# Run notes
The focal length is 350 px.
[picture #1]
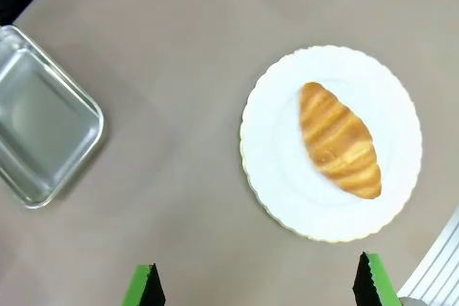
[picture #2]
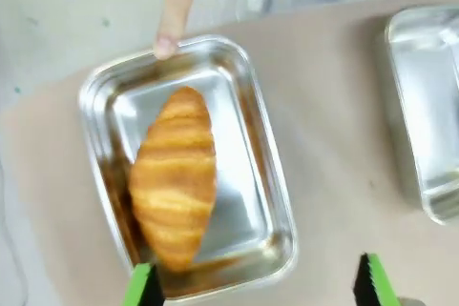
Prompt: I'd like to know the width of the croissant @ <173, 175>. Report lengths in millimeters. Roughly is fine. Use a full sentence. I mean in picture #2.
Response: A gripper closing on the croissant @ <173, 175> needs an opening of about 67 mm.

